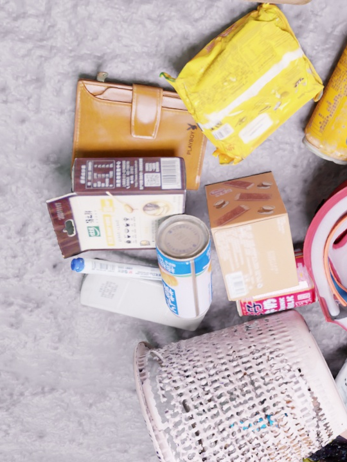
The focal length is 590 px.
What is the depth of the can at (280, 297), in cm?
68.5
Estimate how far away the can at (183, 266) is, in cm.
61.5
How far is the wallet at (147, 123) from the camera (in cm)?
58.4
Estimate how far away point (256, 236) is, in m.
0.59
